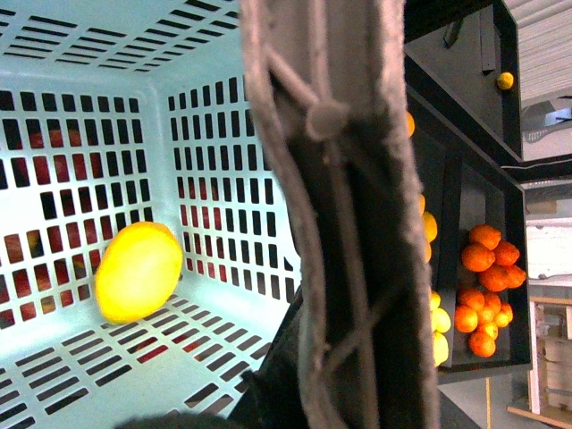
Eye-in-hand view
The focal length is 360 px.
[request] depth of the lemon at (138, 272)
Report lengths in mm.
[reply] 285 millimeters
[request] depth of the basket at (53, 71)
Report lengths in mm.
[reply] 261 millimeters
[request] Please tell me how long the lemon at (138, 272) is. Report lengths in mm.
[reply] 90 millimeters
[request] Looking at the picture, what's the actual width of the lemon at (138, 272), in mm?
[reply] 64 millimeters
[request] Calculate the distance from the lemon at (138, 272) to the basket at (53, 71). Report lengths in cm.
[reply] 16.2 centimeters
